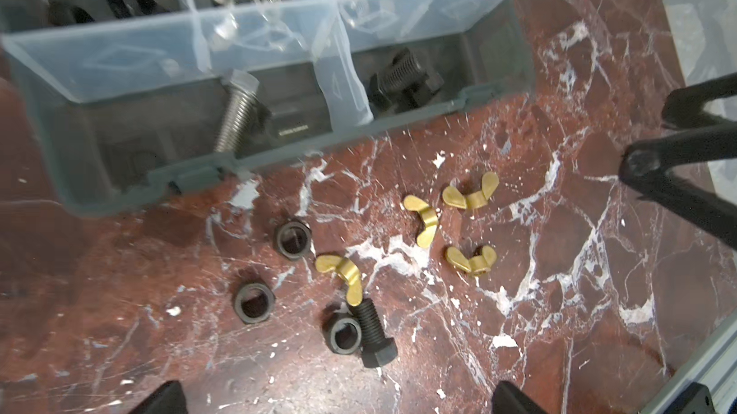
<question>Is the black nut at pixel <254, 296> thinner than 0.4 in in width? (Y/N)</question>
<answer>N</answer>
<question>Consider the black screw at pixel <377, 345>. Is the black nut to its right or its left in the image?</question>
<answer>left</answer>
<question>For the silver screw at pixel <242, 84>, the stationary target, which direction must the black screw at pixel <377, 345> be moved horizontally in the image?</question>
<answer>left</answer>
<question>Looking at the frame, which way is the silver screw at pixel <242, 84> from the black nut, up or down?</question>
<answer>up</answer>
